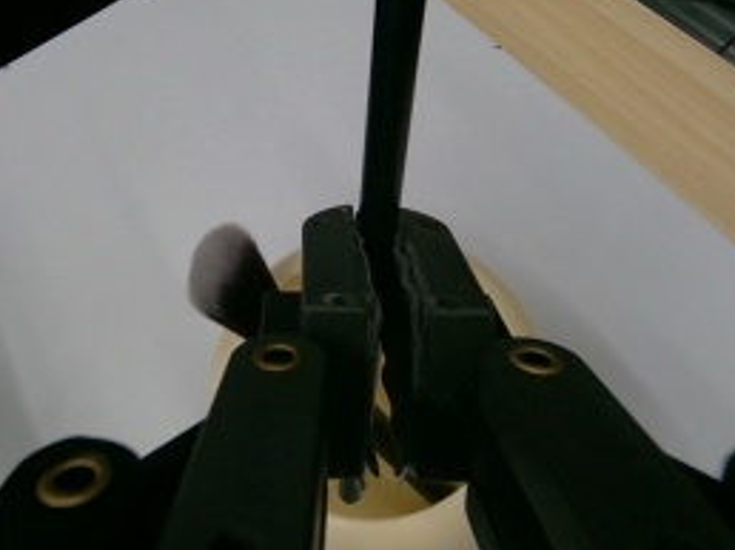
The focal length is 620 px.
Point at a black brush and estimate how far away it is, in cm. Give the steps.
Pixel: (229, 272)
Edges: (210, 318), (255, 242)
Span in pixels = √((255 - 210)² + (318 - 242)²) = 88 px
True span ≈ 2.5 cm
Distance from the camera = focal length · true span / span in pixels = 620 · 2.5 / 88 = 17.6 cm
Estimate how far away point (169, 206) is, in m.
0.343
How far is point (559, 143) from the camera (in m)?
0.315
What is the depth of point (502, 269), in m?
0.289
